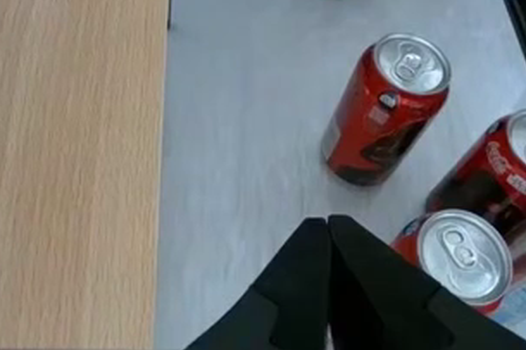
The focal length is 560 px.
So how far away from us is the silver lid at (411, 61) in this picture? I need it in millimetres. A rough figure will do. -> 372mm
Estimate the canned beverage at (395, 93)'s real width, not how big it looks in the image. I need it in millimetres. A rough figure will do. -> 59mm
Tell me how long the canned beverage at (395, 93) is, end to end. I need it in millimetres. A rough figure will do. -> 121mm
